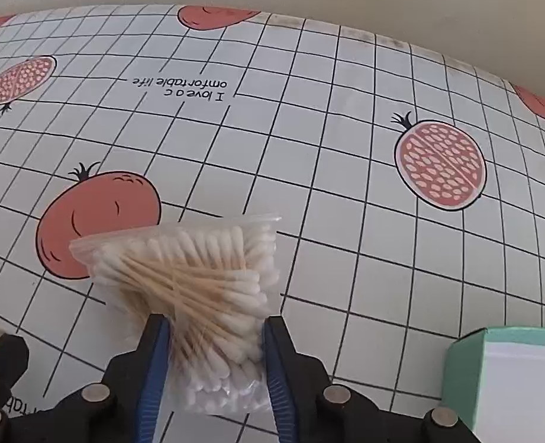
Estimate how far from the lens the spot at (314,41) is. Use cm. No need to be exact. About 25 cm from the camera.
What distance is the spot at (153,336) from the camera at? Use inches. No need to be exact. It's about 4 in away.
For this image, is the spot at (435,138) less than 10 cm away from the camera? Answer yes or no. no
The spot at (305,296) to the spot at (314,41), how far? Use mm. Around 194 mm, point to point.
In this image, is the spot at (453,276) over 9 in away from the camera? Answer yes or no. no
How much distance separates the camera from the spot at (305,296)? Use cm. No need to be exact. Close to 16 cm.
